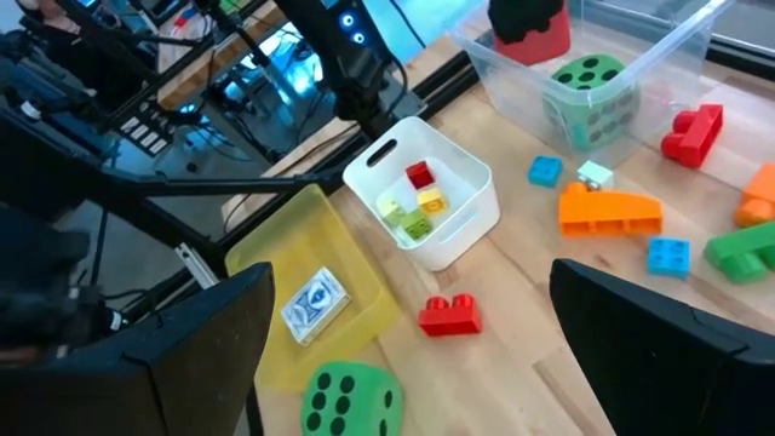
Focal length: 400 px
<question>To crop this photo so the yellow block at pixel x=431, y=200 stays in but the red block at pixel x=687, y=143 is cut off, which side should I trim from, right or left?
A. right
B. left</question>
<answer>A.</answer>
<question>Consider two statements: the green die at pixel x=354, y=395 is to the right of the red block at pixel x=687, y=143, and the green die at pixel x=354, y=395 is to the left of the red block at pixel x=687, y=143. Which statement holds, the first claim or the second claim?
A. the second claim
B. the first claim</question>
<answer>A.</answer>
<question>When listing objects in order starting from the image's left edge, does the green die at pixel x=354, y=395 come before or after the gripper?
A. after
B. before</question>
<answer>B.</answer>
